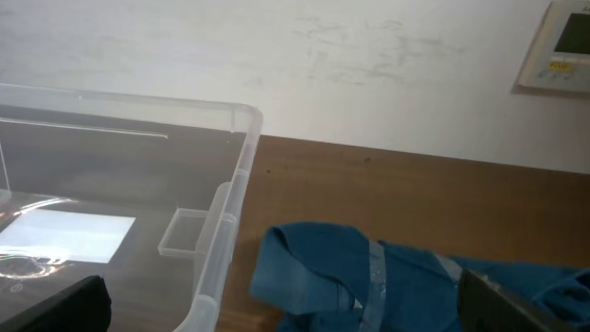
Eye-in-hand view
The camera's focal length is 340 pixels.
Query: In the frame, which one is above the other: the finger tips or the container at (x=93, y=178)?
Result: The container at (x=93, y=178).
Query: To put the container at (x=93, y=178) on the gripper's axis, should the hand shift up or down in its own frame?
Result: down
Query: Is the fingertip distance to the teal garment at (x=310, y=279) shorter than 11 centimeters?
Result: Nope.
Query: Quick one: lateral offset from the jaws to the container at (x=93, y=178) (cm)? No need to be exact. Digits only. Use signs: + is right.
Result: -20
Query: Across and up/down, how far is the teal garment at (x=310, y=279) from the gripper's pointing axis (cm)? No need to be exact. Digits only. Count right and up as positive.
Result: [3, -10]
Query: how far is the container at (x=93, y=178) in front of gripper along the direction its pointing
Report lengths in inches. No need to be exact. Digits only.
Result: 11
